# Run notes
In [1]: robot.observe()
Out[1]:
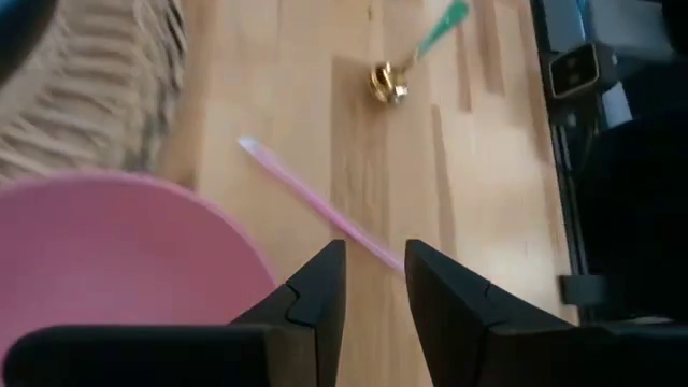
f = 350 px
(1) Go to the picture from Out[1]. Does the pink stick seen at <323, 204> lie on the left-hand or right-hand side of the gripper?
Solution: Left.
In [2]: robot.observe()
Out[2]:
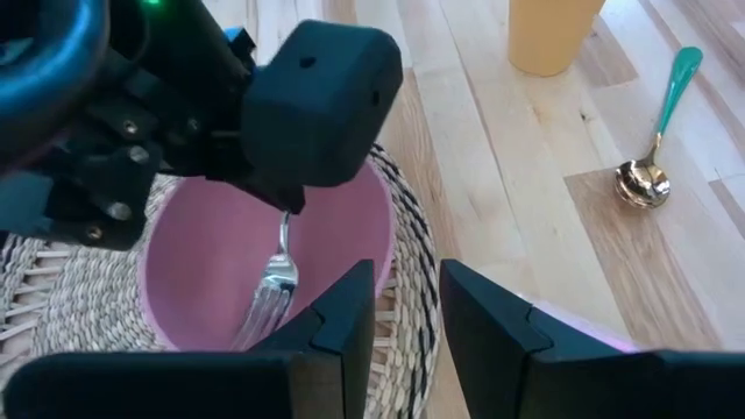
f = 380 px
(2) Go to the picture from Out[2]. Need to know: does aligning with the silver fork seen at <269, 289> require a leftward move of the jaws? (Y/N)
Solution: Y.
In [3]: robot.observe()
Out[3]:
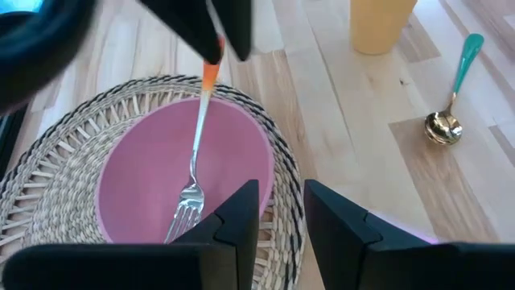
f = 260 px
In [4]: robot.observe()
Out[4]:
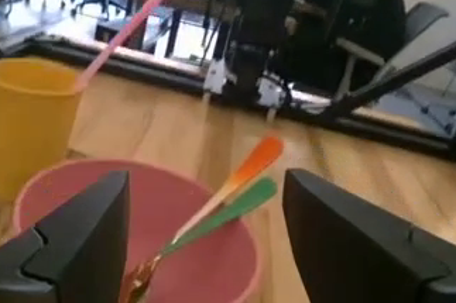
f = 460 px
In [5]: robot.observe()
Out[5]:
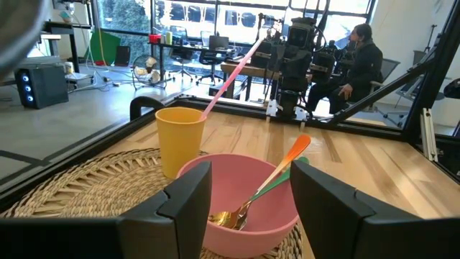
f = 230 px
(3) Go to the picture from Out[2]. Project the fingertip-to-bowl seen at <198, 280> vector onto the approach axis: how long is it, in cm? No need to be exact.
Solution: ~12 centimetres.
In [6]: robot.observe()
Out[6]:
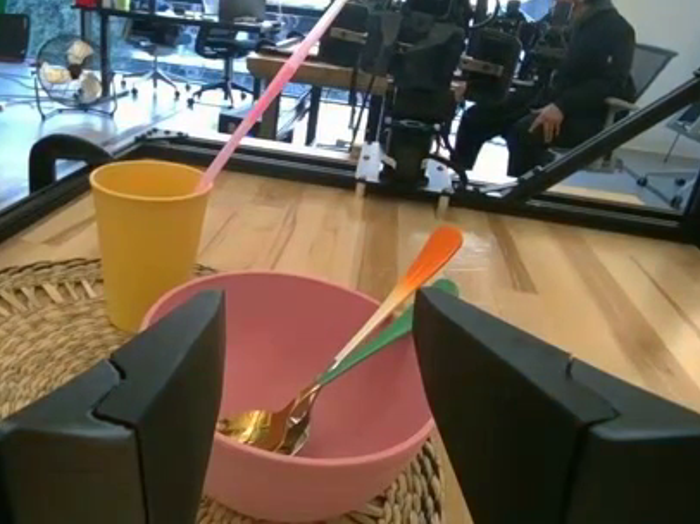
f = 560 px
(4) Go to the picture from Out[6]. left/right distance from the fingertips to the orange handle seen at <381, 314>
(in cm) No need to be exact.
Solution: Right 5 centimetres.
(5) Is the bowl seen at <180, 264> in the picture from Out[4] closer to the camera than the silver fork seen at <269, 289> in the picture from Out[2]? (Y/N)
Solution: N.
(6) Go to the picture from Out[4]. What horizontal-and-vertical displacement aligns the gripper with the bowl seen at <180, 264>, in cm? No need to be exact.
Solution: Left 0 centimetres, down 15 centimetres.
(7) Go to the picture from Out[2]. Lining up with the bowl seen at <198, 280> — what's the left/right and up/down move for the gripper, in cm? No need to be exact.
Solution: Left 13 centimetres, down 7 centimetres.
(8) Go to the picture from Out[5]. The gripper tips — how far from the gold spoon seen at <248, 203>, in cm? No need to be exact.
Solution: ~19 centimetres.
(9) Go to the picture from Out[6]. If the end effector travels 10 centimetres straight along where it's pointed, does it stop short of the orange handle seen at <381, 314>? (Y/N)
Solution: Y.
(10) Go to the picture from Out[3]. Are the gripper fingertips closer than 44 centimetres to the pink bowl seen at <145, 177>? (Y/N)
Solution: Y.
